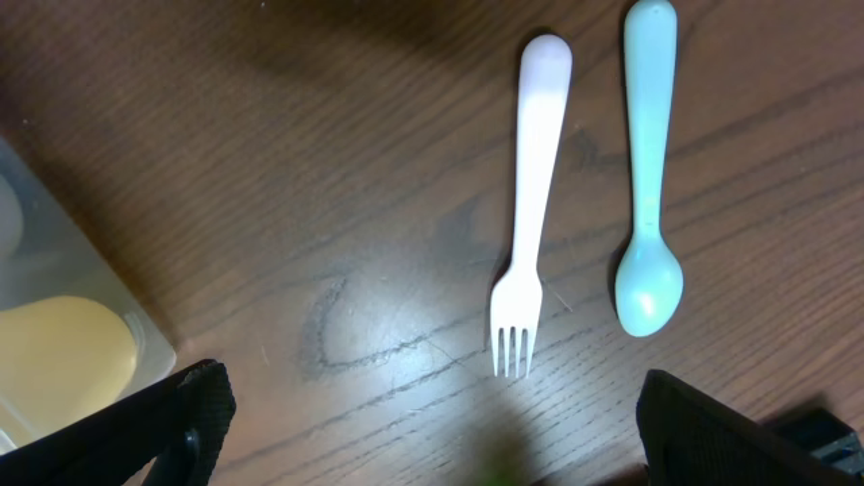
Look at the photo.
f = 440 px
**you need to point at the spoon located at (x=648, y=177) - up or down in your camera picture?**
It's up.

**In this wrist-cam shot, is the spoon located at (x=648, y=177) right of the fingers?**
yes

**How far must the fingertips go to be at the fork located at (x=527, y=203) in cm?**
It measures 12.9 cm.

**how far in front of the tool tip is the spoon located at (x=648, y=177), along the approach
In cm, please.**
I'd say 12.6 cm.

